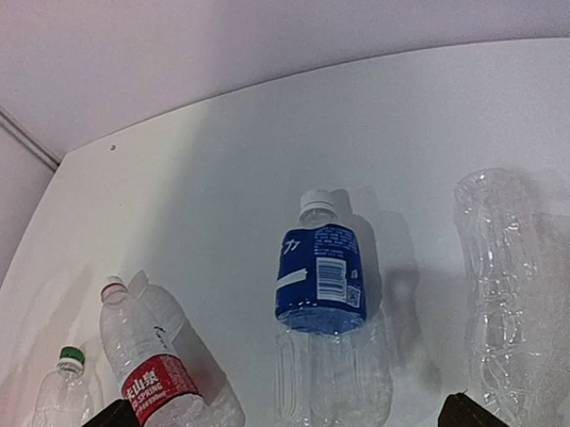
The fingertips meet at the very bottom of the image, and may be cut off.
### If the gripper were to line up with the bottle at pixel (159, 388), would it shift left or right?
Left

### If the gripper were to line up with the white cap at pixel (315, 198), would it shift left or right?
Right

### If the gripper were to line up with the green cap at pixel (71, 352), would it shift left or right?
Left

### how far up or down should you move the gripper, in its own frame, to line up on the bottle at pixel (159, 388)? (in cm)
Down by 13.2 centimetres

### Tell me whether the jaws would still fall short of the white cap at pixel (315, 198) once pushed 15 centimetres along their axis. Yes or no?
Yes

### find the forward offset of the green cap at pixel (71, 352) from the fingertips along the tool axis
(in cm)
21.6 centimetres

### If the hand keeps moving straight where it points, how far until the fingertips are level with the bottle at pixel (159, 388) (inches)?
4.9 inches

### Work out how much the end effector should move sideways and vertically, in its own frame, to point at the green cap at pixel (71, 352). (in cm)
Left by 25.5 centimetres, then down by 19.3 centimetres

